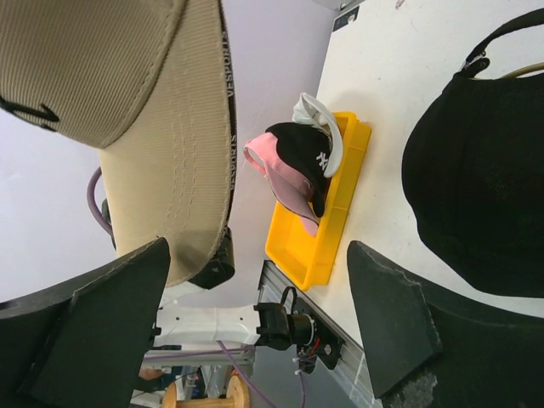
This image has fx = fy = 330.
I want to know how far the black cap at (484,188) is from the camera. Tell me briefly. Maybe 186 millimetres.
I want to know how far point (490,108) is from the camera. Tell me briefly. Maybe 185 millimetres.
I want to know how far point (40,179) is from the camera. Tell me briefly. Maybe 766 millimetres.
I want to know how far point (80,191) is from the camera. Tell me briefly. Maybe 802 millimetres.
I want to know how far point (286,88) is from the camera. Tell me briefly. Maybe 927 millimetres.
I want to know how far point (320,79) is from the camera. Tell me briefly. Maybe 957 millimetres.
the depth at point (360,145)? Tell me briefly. Close to 662 millimetres.
